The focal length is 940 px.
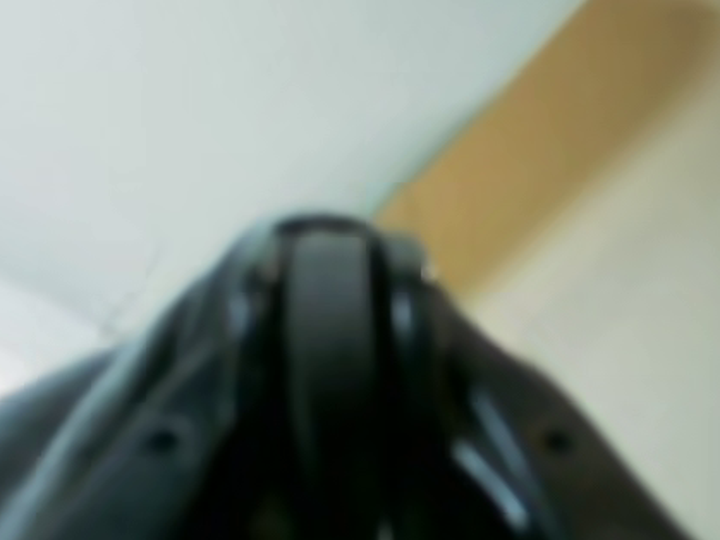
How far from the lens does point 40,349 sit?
0.646 metres

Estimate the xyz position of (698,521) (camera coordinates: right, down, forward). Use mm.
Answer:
(189, 141, 514)

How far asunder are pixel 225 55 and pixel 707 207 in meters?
0.312

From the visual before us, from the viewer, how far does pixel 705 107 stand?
0.612 metres

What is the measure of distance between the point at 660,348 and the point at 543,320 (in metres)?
0.114

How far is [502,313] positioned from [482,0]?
25.2 centimetres

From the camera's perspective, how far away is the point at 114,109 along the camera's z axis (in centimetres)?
59.3

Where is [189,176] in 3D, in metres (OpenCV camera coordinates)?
(-0.110, -0.059, 0.622)

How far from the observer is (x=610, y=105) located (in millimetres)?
692

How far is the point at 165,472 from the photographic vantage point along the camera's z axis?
3.06 inches

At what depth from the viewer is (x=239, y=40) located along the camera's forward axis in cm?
57.0

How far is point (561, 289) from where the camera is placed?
27.01 inches

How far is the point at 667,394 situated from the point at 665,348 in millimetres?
32

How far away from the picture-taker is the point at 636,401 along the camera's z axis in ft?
1.917

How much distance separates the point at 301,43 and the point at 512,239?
0.262 m

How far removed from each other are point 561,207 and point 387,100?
0.641ft

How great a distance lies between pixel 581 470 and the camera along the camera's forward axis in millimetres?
77

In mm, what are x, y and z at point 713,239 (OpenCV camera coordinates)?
(220, -17, 588)
